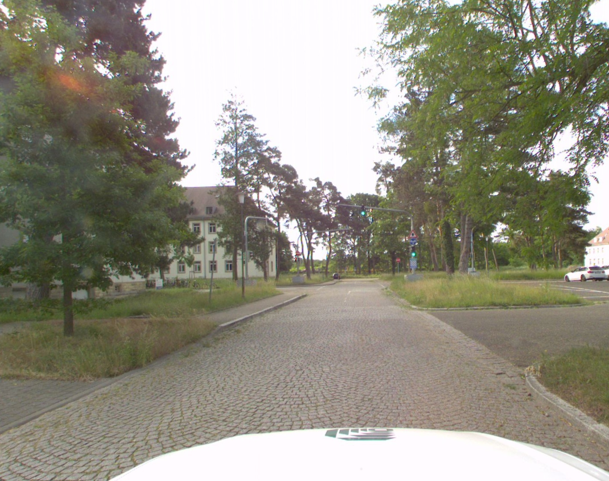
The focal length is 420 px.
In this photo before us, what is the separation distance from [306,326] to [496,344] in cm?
538

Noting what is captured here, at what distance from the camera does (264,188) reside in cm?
5183

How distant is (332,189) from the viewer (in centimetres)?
7913

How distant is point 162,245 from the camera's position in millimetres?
12418

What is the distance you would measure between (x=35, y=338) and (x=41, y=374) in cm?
402

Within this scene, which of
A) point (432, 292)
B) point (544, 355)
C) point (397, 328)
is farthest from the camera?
point (432, 292)

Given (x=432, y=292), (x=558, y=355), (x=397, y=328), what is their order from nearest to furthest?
(x=558, y=355)
(x=397, y=328)
(x=432, y=292)

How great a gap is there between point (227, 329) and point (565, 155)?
9751mm

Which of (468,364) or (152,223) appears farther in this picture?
(152,223)

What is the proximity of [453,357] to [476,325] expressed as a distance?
4018 mm

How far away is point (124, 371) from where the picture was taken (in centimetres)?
750

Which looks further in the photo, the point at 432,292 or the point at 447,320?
the point at 432,292

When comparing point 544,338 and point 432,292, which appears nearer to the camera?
point 544,338

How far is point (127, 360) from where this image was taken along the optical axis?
781cm

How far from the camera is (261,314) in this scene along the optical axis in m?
16.3

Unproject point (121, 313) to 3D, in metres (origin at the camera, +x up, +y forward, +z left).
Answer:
(-2.49, 14.79, 6.07)

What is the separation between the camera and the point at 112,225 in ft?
37.0

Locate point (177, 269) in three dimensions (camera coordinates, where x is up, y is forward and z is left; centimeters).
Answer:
(-555, 7973, 2276)

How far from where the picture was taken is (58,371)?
7508 mm

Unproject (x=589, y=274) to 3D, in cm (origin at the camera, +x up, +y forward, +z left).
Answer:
(-302, 3493, -2593)

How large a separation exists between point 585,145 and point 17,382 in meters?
8.73

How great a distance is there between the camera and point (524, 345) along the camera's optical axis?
7.61 meters

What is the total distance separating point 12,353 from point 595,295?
2175cm
